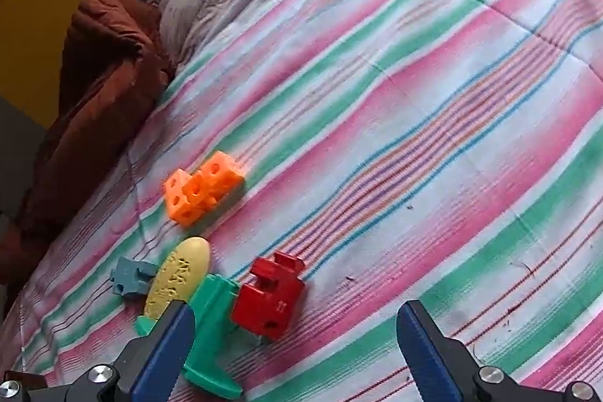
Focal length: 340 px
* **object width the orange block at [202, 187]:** 31 millimetres
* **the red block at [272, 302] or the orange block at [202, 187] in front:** the red block
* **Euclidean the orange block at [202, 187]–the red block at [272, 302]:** 105 millimetres
